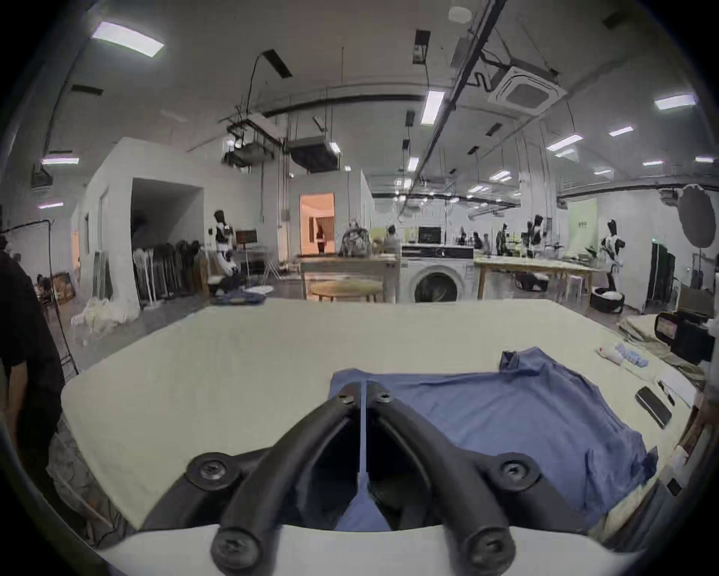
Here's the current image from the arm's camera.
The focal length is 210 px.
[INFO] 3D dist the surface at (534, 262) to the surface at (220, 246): 4.56 m
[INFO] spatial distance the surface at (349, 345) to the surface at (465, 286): 1.27 m
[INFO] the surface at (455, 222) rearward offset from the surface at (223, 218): 4.30 m
